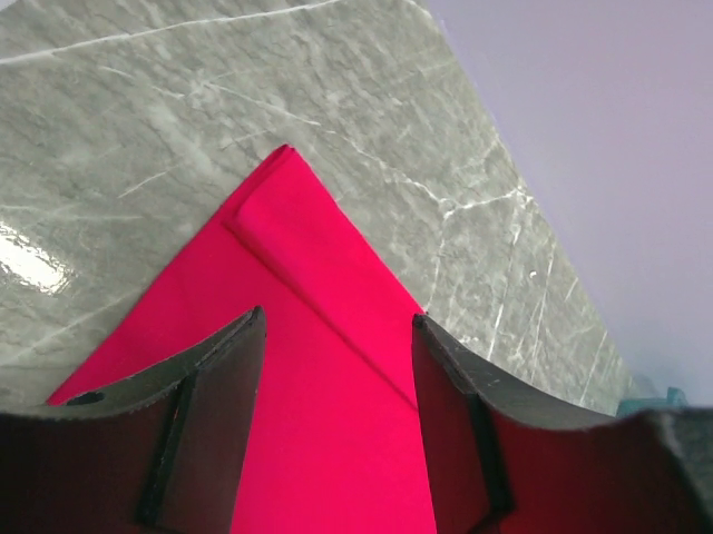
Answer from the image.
teleop check: sideways distance from claw to the red cloth at pixel (335, 464)?
Left: 0.3 inches.
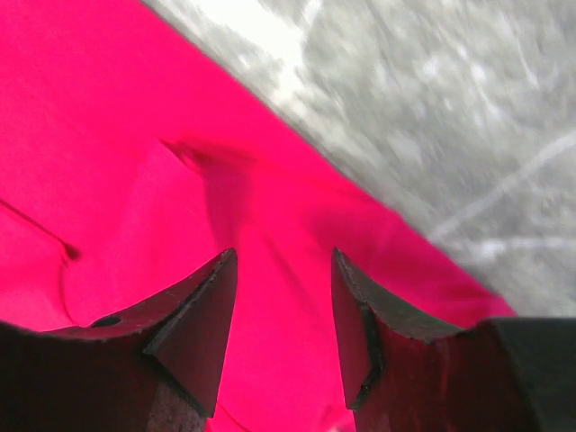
teleop check: sideways distance from claw to the red cloth at pixel (109, 96)?
[1] right: 3.5 inches
[2] left: 3.5 inches
2
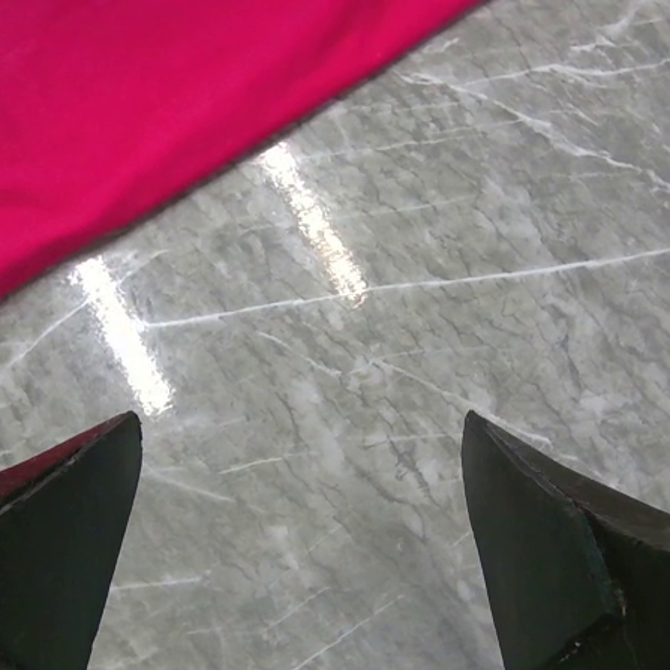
teleop check: sideways distance from claw to the red cloth at pixel (5, 131)?
[1] left: 6.3 inches
[2] right: 6.3 inches
1
